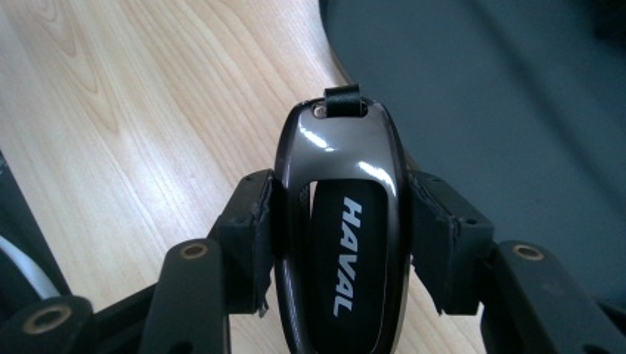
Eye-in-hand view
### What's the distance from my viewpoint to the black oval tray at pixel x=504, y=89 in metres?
0.20 metres

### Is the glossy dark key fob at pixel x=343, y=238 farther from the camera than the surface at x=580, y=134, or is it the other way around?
The surface at x=580, y=134

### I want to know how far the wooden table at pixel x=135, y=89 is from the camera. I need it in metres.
0.25 metres

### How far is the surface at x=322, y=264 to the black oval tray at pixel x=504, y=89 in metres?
0.18 metres

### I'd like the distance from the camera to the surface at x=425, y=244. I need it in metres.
0.08 metres

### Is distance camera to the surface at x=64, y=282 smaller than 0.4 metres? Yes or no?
Yes

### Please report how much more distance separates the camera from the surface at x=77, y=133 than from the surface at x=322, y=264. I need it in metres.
0.17 metres

